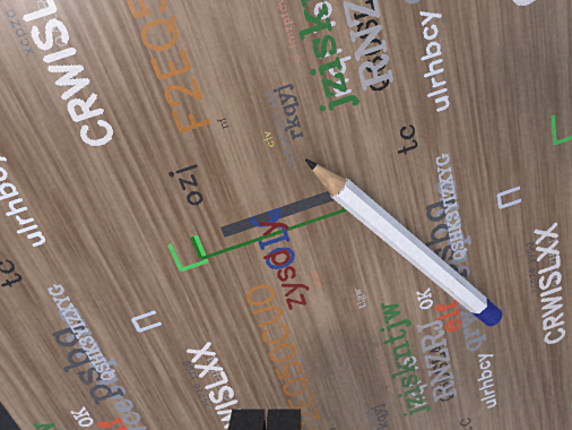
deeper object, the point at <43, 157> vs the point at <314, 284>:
the point at <314, 284>
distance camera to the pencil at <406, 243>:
7.6 inches
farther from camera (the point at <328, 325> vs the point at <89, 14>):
the point at <328, 325>
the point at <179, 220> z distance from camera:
7.3 inches
